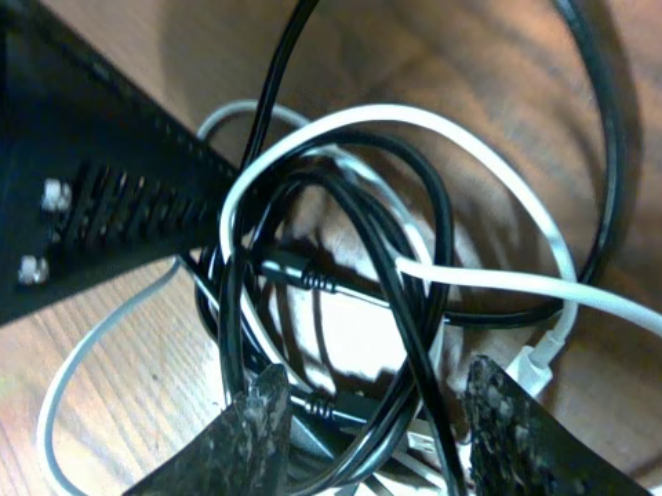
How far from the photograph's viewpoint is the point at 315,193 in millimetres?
144

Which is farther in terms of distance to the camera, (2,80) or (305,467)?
(305,467)

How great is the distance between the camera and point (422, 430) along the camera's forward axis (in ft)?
0.394

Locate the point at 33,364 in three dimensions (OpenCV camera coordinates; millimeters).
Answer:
(-150, 59, 239)

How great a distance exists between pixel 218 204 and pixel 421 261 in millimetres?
62

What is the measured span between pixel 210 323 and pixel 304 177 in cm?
6.7

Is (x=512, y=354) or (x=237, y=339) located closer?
(x=512, y=354)

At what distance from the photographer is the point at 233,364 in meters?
0.137

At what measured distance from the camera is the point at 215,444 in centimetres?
6.6

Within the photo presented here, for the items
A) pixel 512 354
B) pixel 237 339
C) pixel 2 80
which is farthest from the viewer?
pixel 237 339

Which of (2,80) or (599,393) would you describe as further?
(599,393)

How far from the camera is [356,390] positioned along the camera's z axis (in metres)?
0.139

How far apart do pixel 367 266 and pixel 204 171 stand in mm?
54

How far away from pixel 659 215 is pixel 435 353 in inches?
2.44

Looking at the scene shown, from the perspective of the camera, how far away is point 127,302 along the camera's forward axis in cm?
19.3

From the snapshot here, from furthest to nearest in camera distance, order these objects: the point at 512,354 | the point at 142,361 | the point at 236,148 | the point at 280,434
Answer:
the point at 142,361 > the point at 236,148 > the point at 512,354 > the point at 280,434

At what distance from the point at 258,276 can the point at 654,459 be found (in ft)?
0.387

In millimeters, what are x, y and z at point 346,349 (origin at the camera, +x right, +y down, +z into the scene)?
(5, 32, 140)

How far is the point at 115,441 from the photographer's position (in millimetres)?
205

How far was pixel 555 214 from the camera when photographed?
4.21 inches

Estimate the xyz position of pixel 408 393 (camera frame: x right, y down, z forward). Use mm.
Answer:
(19, 35, 105)

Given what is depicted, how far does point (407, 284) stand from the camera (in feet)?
0.361

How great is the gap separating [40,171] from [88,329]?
0.504 feet
